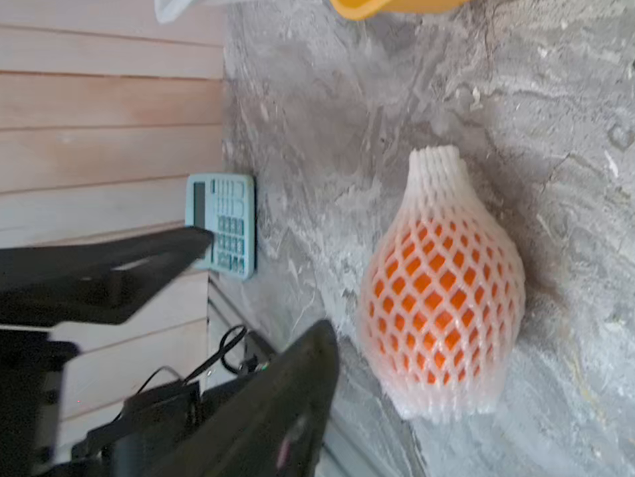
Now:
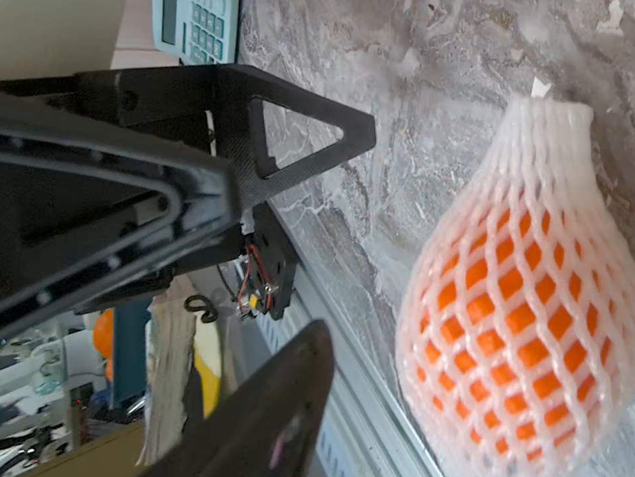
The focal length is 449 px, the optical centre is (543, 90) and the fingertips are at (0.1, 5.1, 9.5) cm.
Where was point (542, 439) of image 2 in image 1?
[447, 360]
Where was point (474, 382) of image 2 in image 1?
[406, 334]
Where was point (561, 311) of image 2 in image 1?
[448, 273]
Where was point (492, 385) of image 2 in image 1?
[415, 331]
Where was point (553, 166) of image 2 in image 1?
[434, 184]
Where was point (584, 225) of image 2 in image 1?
[458, 214]
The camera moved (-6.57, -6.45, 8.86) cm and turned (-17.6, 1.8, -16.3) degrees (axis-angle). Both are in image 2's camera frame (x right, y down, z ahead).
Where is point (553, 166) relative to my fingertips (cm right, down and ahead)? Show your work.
In image 1: (434, 184)
Lens distortion: small
Without the rotation = (434, 184) rotated by (17.6, -1.8, 16.3) degrees = (417, 10)
Disparity in y = 10 - 166 = -156 px
Pixels from centre = 10 - 90 = -80 px
Depth = (focal length · move down - pixels from centre · move ahead) / disparity = (449 · (-6.45) - (-80) · 8.86) / (-156) = (-2896.05 - (-708.8)) / (-156) = -2187.25 / (-156) = 14.0 cm
Right of the camera ≈ 0.3 cm
Down from the camera ≈ 2.2 cm
From the fingertips = (right, down, depth) - fingertips = (0.3, 2.2, 14.0) - (0.1, 5.1, 9.5) = (0.2, -2.9, 4.5) cm
Between the fingers? no
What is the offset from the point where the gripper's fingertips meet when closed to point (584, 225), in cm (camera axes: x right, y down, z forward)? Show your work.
In image 1: (458, 214)
Lens distortion: small
Without the rotation = (458, 214) rotated by (17.6, -1.8, 16.3) degrees = (434, 45)
Disparity in y = 45 - 225 = -180 px
Pixels from centre = 45 - 90 = -45 px
Depth = (focal length · move down - pixels from centre · move ahead) / disparity = (449 · (-6.45) - (-45) · 8.86) / (-180) = (-2896.05 - (-398.7)) / (-180) = -2497.35 / (-180) = 13.9 cm
Right of the camera ≈ 1.3 cm
Down from the camera ≈ 3.9 cm
From the fingertips = (right, down, depth) - fingertips = (1.3, 3.9, 13.9) - (0.1, 5.1, 9.5) = (1.2, -1.2, 4.4) cm
Between the fingers? no
